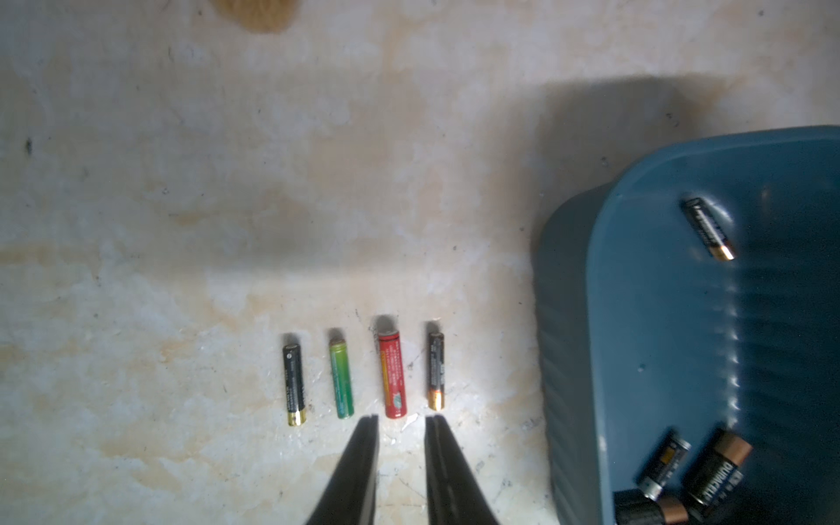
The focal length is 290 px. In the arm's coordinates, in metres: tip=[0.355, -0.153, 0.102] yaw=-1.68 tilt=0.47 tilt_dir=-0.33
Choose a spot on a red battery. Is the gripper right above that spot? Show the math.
Red battery: at (389, 340)
Going straight down, the gripper lands at: (396, 355)
Offset right in the picture ≈ -0.004 m
Offset up in the picture ≈ 0.009 m
Picture right, in the arm's axes = (cos(yaw), sin(yaw)) = (cos(-1.68), sin(-1.68)) = (-0.109, -0.994)
Picture up, in the arm's axes = (-sin(yaw), cos(yaw)) = (0.994, -0.109)
Move = offset right · picture right + offset up · picture up = -0.004 · (-0.109, -0.994) + 0.009 · (0.994, -0.109) = (0.009, 0.003) m
New position = tip + move = (0.355, -0.153) + (0.009, 0.003) = (0.364, -0.150) m
Distance to move = √(0.009² + 0.003²) = 0.009 m
Lined up (within 0.02 m)? 0.009 < 0.02, so yes
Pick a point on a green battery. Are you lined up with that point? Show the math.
Green battery: at (339, 359)
Going straight down, the gripper lands at: (396, 355)
Offset right in the picture ≈ -0.033 m
Offset up in the picture ≈ -0.003 m
Picture right, in the arm's axes = (cos(yaw), sin(yaw)) = (cos(-1.68), sin(-1.68)) = (-0.109, -0.994)
Picture up, in the arm's axes = (-sin(yaw), cos(yaw)) = (0.994, -0.109)
Move = offset right · picture right + offset up · picture up = -0.033 · (-0.109, -0.994) + (-0.003) · (0.994, -0.109) = (0.001, 0.033) m
New position = tip + move = (0.355, -0.153) + (0.001, 0.033) = (0.356, -0.120) m
Distance to move = √(0.001² + 0.033²) = 0.033 m
Lined up (within 0.02 m)? 0.033 ≥ 0.02, so no
